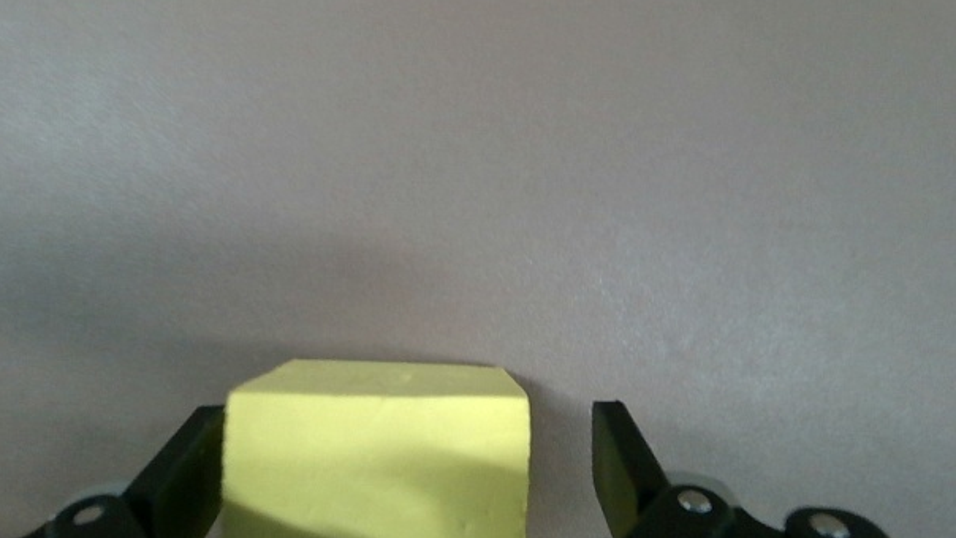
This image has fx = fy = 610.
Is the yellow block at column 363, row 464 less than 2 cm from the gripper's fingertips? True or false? false
